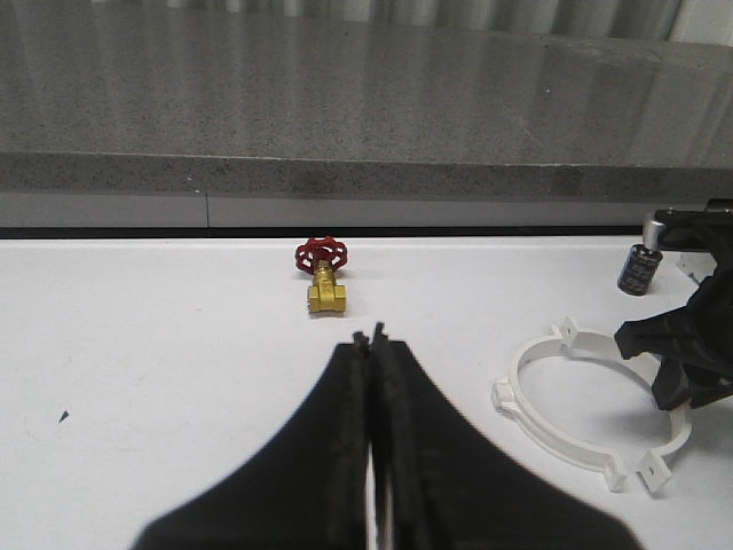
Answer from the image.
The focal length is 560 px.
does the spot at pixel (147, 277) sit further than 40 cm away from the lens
Yep
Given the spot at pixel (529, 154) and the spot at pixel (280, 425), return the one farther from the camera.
The spot at pixel (529, 154)
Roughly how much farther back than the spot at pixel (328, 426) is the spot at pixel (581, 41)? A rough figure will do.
Approx. 107 cm
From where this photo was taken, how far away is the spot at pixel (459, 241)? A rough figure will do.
Approx. 65 cm
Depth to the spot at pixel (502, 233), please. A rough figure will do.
Approx. 67 cm
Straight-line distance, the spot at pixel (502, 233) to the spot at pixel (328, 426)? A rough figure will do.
Approx. 60 cm
